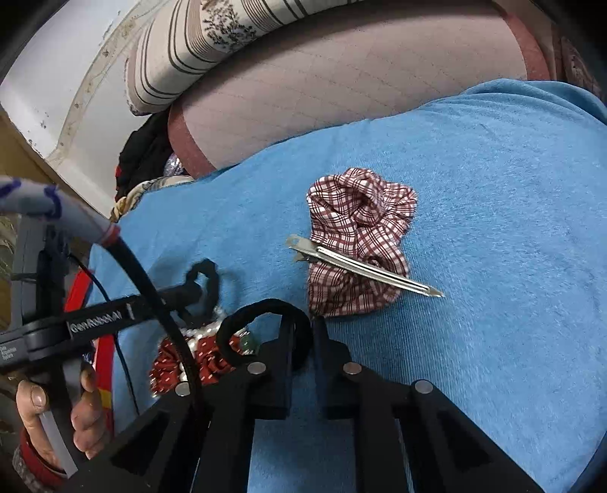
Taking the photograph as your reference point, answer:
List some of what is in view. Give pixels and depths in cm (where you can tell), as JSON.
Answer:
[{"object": "pink bolster", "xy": [360, 87], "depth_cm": 26.2}, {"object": "plaid scrunchie", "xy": [357, 239], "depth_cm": 12.0}, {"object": "metal hair clip", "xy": [364, 267], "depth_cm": 11.3}, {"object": "striped pillow", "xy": [213, 42]}, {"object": "red scrunchie", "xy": [171, 360], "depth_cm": 15.2}]

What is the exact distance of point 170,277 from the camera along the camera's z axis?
0.826 ft

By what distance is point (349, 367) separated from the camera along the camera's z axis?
0.254 feet

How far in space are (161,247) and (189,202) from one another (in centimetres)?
9.7

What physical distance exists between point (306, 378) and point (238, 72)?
0.410m

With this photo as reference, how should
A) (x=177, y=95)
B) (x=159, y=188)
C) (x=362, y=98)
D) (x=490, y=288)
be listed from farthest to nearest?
(x=159, y=188), (x=177, y=95), (x=362, y=98), (x=490, y=288)

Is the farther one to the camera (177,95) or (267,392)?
(177,95)

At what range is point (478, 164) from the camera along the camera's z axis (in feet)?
0.462

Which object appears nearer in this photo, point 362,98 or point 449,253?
point 449,253

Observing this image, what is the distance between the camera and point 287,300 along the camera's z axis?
0.158m

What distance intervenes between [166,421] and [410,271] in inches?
5.47

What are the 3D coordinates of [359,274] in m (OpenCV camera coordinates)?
(0.030, 0.007, 0.116)

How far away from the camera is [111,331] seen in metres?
0.084

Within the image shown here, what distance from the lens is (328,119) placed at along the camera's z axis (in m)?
0.312

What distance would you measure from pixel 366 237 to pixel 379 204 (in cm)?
1.9

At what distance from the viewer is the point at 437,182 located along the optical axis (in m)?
0.153

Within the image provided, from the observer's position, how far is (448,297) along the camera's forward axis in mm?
109

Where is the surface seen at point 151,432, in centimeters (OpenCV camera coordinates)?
(-4.1, 4.8, 4.1)
